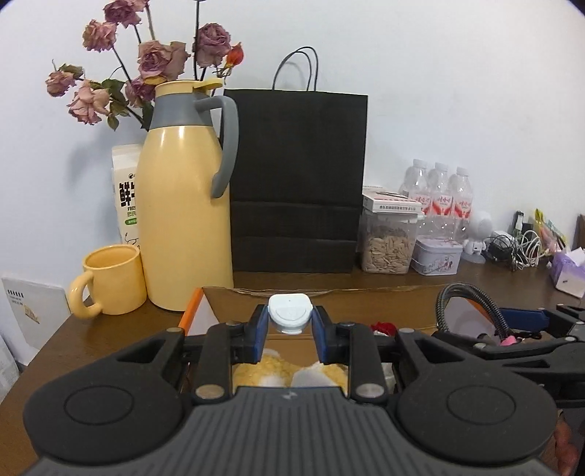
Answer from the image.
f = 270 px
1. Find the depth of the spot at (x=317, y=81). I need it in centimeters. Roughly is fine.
50 cm
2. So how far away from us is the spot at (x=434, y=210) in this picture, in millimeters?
549 mm
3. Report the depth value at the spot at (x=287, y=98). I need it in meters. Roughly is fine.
0.42 m
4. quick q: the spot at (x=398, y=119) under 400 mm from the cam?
nope
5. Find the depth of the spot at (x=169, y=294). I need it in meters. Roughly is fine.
0.35 m
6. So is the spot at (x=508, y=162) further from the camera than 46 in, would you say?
nope
